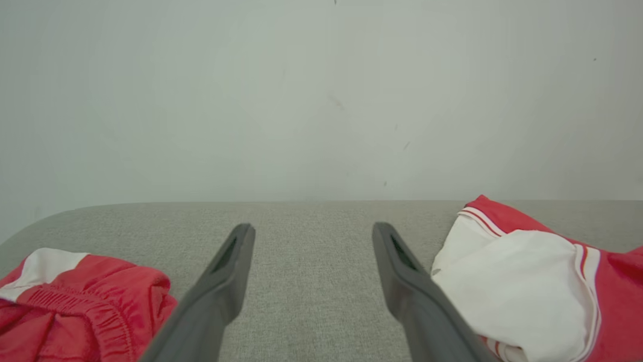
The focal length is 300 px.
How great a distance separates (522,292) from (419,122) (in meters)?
0.46

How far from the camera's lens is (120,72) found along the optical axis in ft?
1.61

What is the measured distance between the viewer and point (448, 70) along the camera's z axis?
583mm

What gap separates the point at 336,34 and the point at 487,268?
44.5 centimetres

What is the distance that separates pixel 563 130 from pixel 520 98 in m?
0.15

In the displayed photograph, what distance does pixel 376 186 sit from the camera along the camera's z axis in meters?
0.67

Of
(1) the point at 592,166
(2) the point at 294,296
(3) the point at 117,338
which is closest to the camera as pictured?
(3) the point at 117,338

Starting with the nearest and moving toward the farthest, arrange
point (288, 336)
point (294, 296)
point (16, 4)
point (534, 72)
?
point (288, 336) < point (294, 296) < point (16, 4) < point (534, 72)

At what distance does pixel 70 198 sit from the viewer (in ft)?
1.88

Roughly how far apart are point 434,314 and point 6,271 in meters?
0.36

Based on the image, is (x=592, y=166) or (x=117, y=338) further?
(x=592, y=166)

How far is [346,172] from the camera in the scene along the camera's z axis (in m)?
0.65

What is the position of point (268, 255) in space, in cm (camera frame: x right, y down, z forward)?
(-4.9, 6.8, 26.9)

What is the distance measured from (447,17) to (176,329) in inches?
24.80

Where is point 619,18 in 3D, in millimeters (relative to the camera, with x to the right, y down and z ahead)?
(589, -321, 589)

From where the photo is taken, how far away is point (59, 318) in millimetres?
162

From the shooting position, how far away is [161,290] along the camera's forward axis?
192 mm

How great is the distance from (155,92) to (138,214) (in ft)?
0.90

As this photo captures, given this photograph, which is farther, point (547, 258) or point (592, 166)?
point (592, 166)

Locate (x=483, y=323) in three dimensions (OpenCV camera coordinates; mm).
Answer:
(103, 91, 191)

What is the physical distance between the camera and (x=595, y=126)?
694 millimetres

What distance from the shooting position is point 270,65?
52.7 cm
